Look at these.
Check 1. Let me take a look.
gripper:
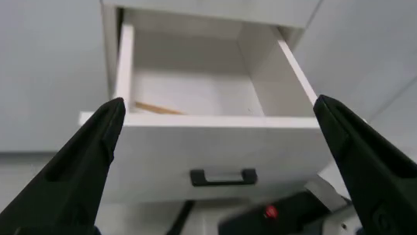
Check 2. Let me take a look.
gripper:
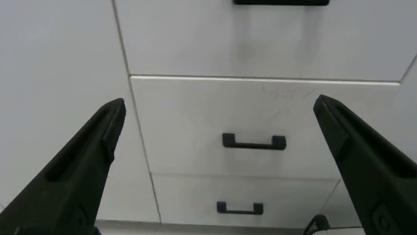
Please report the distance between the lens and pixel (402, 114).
385 millimeters
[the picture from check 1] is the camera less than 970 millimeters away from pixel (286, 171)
yes
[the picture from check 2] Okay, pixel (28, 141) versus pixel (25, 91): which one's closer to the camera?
pixel (25, 91)
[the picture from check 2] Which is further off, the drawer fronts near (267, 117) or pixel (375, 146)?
the drawer fronts near (267, 117)
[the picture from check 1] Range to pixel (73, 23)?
416 millimeters
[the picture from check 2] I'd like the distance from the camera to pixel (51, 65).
344 millimeters
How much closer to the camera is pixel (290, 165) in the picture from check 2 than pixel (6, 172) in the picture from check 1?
230 millimeters
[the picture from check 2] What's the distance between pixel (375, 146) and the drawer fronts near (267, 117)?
296 millimeters
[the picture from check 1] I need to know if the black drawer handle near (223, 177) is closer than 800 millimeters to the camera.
yes
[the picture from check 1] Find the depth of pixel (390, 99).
763 millimeters
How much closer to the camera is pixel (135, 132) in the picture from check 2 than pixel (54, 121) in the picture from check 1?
158 millimeters
